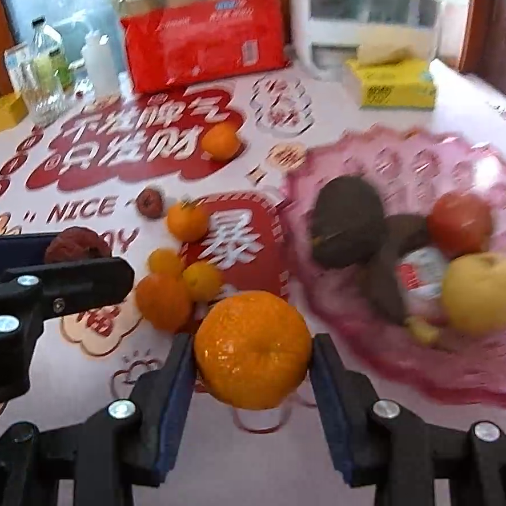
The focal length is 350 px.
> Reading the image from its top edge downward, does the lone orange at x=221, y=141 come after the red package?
yes
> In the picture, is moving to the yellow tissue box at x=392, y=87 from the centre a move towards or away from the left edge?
away from
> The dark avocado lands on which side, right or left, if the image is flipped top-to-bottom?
right
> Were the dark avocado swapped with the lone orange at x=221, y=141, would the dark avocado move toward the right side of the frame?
no
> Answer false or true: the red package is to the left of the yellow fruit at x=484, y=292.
true
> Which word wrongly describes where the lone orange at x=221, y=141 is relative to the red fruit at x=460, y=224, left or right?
right
